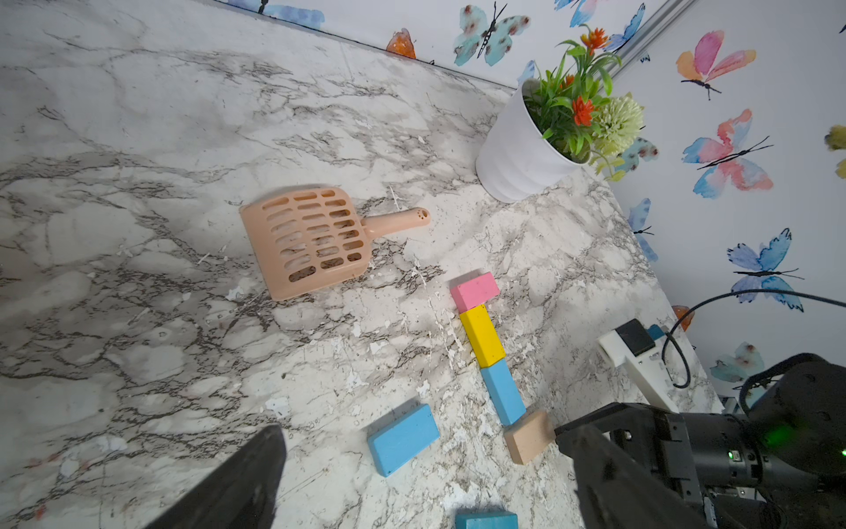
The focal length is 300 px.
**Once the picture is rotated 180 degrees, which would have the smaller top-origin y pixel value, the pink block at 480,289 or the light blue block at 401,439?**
the light blue block

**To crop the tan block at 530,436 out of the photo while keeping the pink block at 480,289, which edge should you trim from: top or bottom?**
bottom

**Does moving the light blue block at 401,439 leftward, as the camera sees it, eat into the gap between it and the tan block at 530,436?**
no

